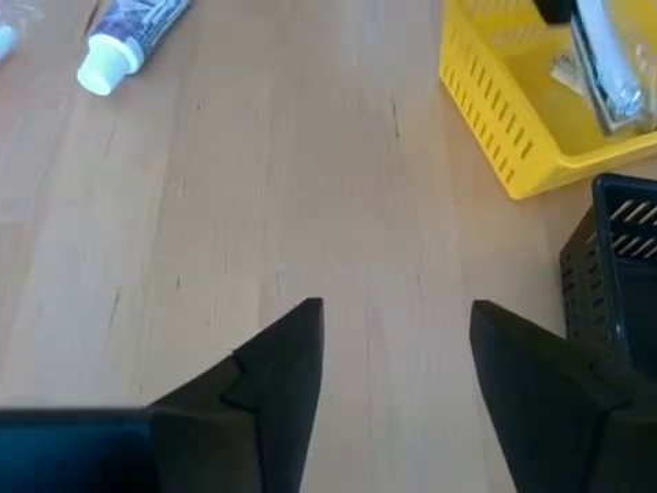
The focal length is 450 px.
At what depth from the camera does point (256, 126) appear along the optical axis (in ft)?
0.753

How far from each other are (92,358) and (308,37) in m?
0.198

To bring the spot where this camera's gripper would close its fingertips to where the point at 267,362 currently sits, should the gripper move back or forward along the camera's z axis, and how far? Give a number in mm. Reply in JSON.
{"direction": "back", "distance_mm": 36}

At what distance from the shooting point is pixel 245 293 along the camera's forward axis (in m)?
0.195

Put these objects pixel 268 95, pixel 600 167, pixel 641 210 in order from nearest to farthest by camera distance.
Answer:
pixel 641 210 < pixel 600 167 < pixel 268 95

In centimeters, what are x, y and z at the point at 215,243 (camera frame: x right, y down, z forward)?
(-5.0, -0.2, 20.3)

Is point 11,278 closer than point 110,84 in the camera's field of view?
Yes

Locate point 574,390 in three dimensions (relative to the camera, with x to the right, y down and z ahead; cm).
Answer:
(3.6, 2.1, 6.2)

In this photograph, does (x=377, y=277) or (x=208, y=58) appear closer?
(x=377, y=277)

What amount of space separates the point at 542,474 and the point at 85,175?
0.215m

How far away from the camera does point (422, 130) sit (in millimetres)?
237

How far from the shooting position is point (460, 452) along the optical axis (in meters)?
0.176

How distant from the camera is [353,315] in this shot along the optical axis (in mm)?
195

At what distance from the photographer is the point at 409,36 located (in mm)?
264

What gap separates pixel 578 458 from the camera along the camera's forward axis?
61 millimetres

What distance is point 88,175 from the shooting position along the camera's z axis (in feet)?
0.693

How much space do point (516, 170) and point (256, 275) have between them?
0.430 feet

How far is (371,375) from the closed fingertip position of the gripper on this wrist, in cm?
8.5

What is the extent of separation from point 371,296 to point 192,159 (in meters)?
0.108

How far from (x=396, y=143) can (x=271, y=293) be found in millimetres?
103

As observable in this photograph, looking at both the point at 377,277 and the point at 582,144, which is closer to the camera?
the point at 377,277

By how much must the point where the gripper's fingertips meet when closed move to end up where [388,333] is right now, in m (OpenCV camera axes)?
(0.008, 0.020, 0.085)

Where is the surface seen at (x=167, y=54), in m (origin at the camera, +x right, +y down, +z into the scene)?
(-0.085, -0.103, 0.242)

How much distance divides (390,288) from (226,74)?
144 mm

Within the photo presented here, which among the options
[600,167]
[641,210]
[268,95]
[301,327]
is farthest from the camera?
[268,95]

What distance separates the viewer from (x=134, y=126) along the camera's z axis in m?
0.223

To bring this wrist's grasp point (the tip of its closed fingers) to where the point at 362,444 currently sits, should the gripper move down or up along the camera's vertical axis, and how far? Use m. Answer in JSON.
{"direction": "down", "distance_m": 0.060}
